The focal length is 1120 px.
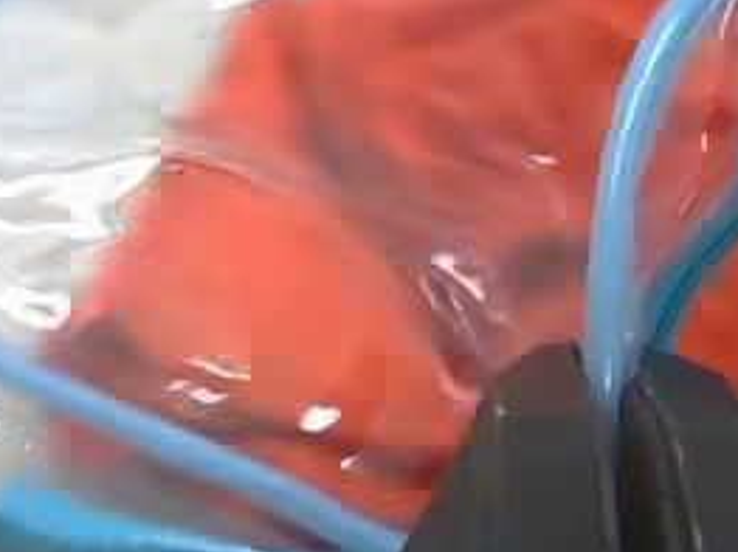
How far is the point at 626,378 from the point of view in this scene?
8.5 cm

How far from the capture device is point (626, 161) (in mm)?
98

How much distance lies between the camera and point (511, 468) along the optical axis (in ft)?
0.232

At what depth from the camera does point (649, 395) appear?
80mm

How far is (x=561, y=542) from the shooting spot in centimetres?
6.6

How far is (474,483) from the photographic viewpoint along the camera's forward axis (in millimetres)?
71

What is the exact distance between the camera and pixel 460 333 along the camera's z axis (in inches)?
5.01

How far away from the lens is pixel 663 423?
7.5 cm
